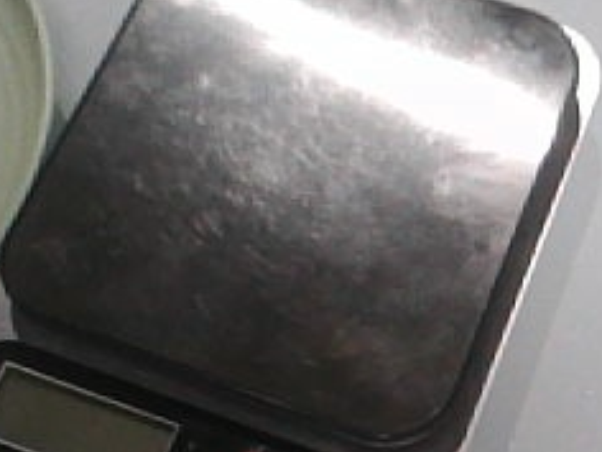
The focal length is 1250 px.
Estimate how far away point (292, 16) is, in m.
0.387
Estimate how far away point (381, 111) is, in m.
0.372
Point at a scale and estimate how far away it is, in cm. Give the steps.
Pixel: (235, 333)
Edge pixels: (34, 184), (493, 363)
Size in the image = sqrt((493 - 34)^2 + (363 - 184)^2) = 493 px
Physical size: about 14.1 cm
Distance = focal length * physical size / size in the image = 1250 * 14.1 / 493 = 35.8 cm
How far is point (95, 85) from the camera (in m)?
0.377
